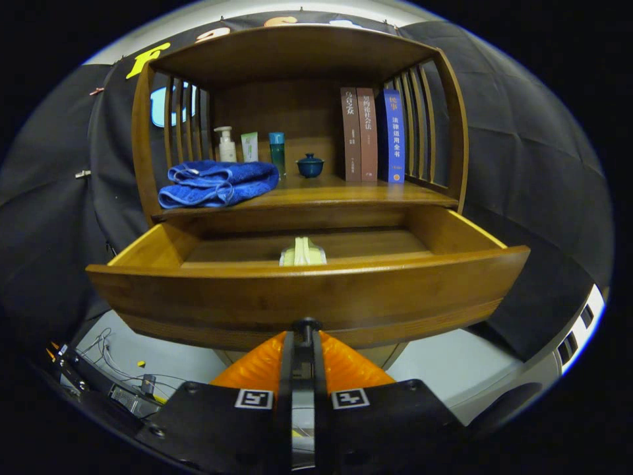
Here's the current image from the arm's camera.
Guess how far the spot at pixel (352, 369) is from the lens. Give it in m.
0.087 metres
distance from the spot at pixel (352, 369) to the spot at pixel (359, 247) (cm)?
32.5 centimetres
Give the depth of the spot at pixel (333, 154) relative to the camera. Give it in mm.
583 millimetres
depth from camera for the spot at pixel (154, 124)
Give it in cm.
68.7 centimetres
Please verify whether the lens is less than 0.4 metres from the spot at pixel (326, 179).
no
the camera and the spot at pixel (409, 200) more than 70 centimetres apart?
no
